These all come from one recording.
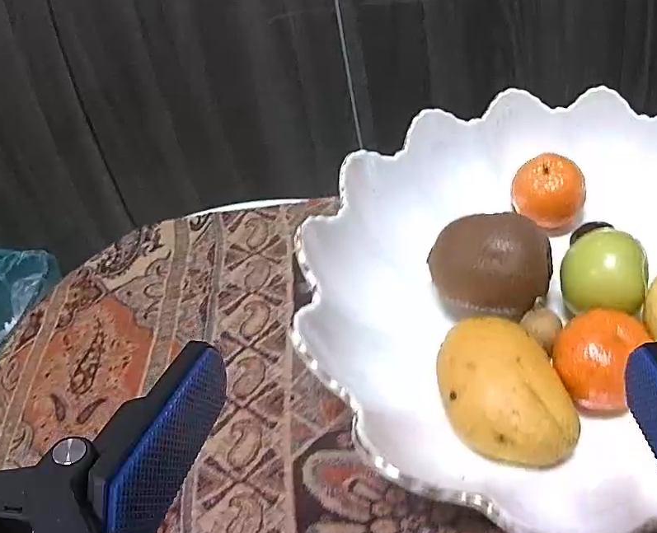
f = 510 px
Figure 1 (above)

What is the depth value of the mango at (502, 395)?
184 millimetres
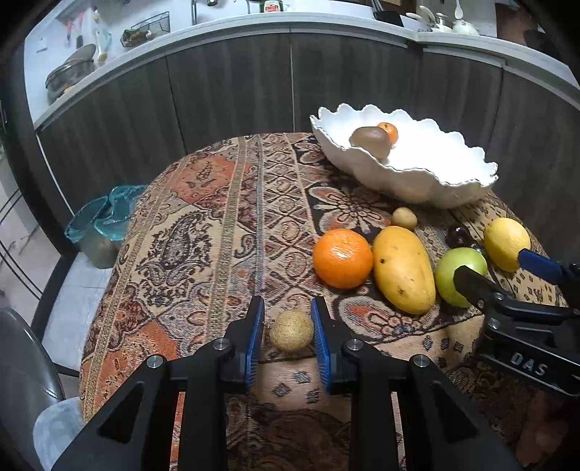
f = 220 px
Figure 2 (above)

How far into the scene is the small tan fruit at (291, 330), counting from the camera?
103 millimetres
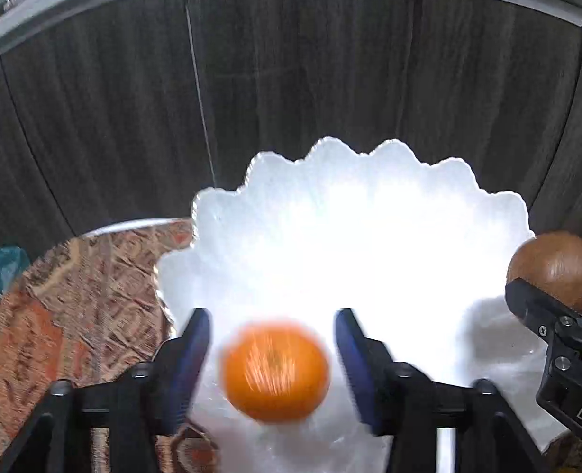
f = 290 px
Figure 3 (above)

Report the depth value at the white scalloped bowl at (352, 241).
237 millimetres
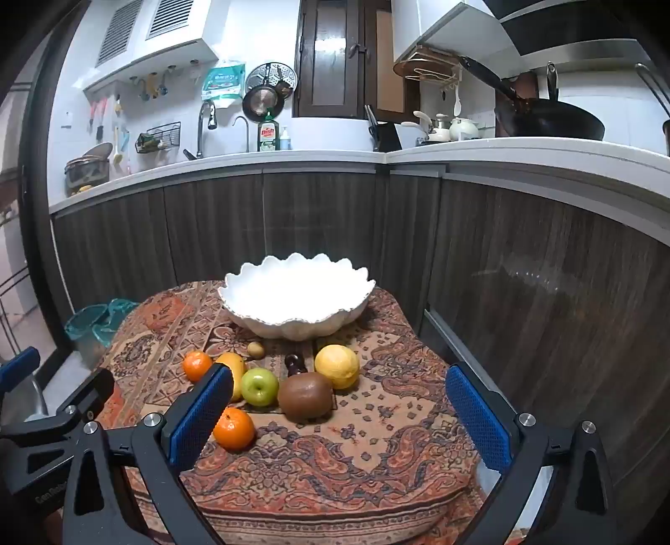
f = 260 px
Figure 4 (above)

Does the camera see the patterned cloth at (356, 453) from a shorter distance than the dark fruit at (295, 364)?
yes
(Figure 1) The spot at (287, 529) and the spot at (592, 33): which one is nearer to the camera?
the spot at (287, 529)
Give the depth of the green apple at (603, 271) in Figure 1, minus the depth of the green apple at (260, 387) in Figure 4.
-65 millimetres
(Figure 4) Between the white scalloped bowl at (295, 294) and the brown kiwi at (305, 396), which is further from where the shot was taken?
the white scalloped bowl
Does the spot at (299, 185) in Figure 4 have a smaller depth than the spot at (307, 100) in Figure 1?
no
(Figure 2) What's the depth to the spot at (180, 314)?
150 millimetres
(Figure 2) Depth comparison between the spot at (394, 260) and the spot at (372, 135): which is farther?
the spot at (372, 135)
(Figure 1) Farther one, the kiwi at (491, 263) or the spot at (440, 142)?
the spot at (440, 142)
